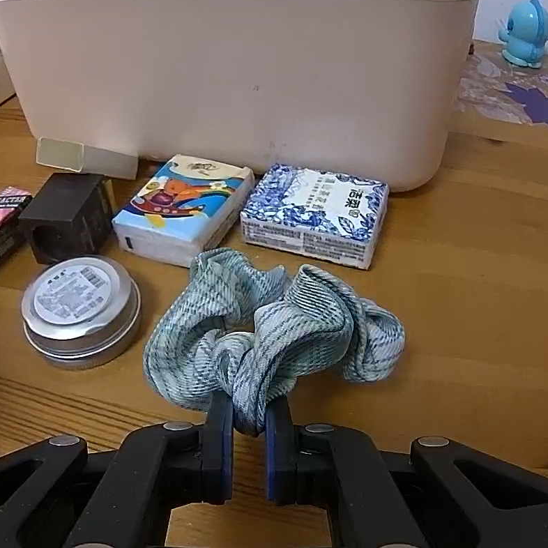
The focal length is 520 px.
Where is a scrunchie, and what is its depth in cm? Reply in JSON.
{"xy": [314, 325], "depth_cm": 12.9}
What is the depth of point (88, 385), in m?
0.208
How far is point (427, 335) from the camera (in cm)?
21.7
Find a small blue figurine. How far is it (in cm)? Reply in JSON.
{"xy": [526, 32], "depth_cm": 40.4}
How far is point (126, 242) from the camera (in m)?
0.256
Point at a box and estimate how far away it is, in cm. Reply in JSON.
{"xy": [306, 212], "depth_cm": 24.3}
